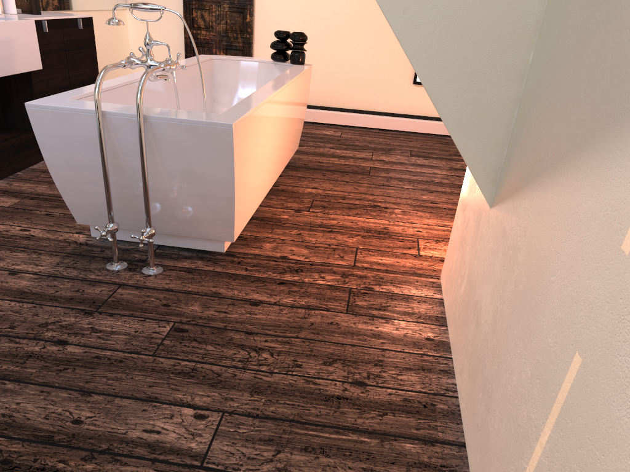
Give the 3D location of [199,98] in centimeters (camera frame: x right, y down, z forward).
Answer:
(-77, -107, 365)

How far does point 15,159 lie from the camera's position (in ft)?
10.8

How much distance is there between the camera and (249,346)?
1.88 meters

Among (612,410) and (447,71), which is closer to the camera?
(612,410)

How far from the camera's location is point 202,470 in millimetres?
1400

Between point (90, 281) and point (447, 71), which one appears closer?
point (447, 71)

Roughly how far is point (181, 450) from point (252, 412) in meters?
0.23

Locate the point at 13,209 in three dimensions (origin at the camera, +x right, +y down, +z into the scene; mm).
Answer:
(-1551, -250, 2803)

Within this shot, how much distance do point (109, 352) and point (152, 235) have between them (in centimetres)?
58

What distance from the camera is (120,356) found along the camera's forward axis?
5.84ft

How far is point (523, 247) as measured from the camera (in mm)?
1256

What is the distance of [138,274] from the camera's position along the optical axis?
2.28 meters

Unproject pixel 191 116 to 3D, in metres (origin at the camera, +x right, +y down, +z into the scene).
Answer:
(-0.46, -0.53, 2.04)

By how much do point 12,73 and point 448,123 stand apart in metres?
2.60

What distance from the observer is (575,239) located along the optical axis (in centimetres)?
96

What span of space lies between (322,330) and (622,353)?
4.35 feet

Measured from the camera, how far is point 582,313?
883mm

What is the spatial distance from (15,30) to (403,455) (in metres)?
3.01

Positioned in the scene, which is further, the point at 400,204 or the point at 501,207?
the point at 400,204

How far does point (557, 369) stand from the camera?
3.14 ft

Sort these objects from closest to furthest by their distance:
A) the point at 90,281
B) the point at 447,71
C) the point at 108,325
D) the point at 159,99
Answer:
the point at 447,71 < the point at 108,325 < the point at 90,281 < the point at 159,99

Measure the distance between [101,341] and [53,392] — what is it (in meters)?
0.27

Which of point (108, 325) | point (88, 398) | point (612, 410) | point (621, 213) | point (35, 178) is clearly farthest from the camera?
point (35, 178)
